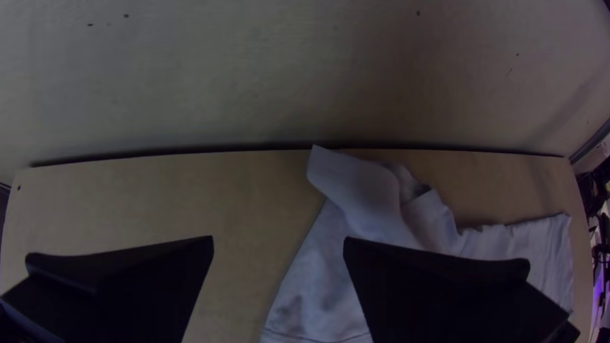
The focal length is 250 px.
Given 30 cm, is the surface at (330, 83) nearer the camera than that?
Yes.
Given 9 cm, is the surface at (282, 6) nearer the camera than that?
No.
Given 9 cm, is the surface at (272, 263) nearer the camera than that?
No.
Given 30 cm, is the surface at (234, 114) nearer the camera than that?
Yes.
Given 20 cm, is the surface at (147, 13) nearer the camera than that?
Yes.
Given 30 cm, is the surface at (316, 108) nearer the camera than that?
Yes.
